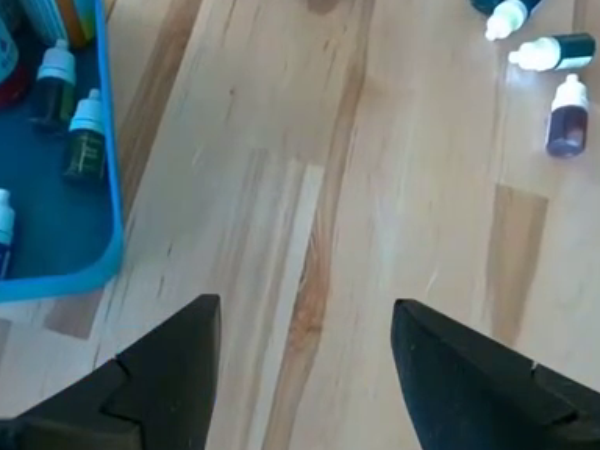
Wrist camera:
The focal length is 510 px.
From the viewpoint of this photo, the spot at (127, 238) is 23.7 cm away.
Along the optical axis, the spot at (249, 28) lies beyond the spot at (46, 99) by 4.8 cm.
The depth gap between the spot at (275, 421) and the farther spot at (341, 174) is 4.2 cm.
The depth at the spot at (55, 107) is 23.6 cm.
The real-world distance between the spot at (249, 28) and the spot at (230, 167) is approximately 8.5 cm.
